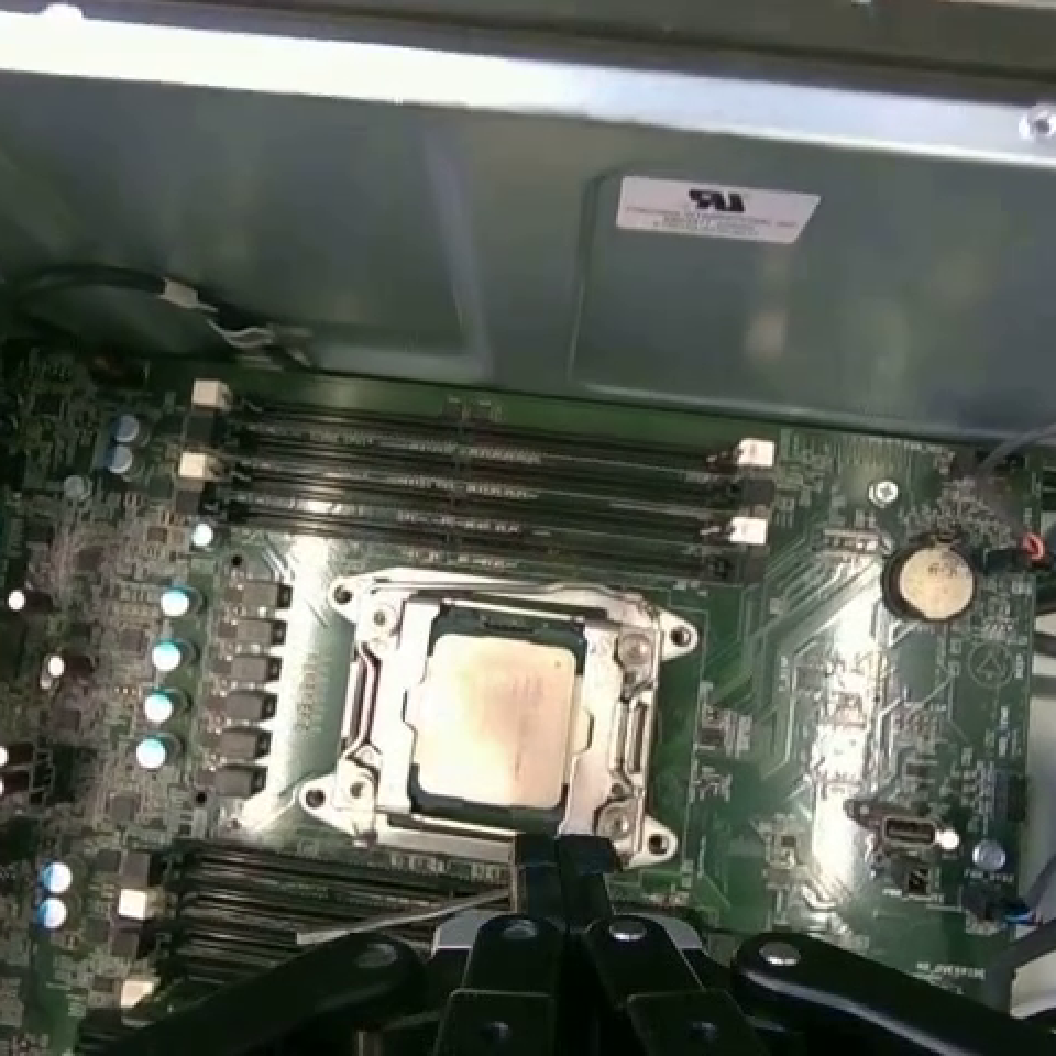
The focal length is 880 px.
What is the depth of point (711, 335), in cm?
19.7
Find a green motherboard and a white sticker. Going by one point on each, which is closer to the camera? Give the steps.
Green motherboard: at (839, 760), depth ≈ 24.0 cm
White sticker: at (707, 210), depth ≈ 14.1 cm
Depths: 14.1 < 24.0
Answer: white sticker
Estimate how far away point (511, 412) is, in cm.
25.4
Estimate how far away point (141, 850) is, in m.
0.23
